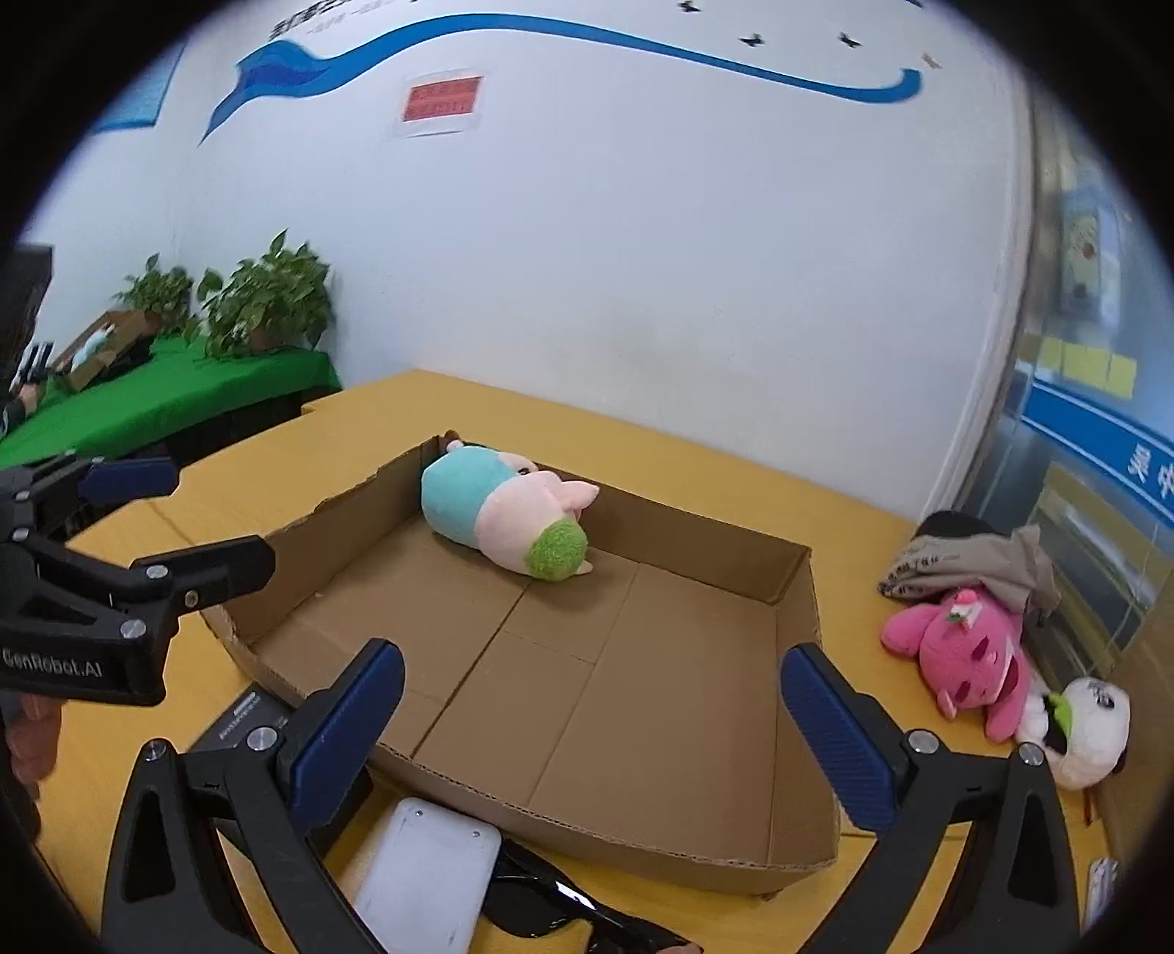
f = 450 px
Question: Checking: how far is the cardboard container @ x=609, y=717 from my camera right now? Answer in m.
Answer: About 0.321 m.

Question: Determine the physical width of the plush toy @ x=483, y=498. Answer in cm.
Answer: About 10.9 cm.

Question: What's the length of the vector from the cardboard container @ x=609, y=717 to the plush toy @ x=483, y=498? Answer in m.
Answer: About 0.227 m.

